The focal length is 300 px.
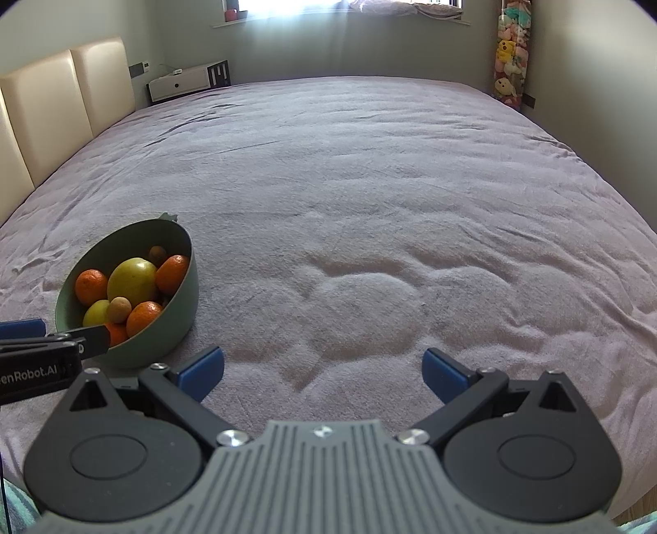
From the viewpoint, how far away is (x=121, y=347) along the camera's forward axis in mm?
223

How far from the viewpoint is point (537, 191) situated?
1.559 ft

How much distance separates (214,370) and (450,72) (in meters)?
2.439

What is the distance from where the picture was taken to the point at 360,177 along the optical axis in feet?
1.682

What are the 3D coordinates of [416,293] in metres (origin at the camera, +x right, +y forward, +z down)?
(0.102, 0.331, 0.017)

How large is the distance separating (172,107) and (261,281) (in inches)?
52.62

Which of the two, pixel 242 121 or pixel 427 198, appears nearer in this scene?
pixel 427 198

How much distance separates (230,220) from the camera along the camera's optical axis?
44.8 cm

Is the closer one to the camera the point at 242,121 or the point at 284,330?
the point at 284,330

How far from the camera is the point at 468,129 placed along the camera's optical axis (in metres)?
0.709

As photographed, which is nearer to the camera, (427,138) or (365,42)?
(427,138)

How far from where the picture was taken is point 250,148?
2.144ft

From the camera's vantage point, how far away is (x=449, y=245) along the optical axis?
0.370 meters

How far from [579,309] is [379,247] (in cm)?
27.8

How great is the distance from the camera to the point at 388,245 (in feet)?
1.246

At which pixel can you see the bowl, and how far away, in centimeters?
(173, 325), 26.7 centimeters

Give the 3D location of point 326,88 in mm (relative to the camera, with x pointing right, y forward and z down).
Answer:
(10, 1060, -745)

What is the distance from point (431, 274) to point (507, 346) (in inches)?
4.84
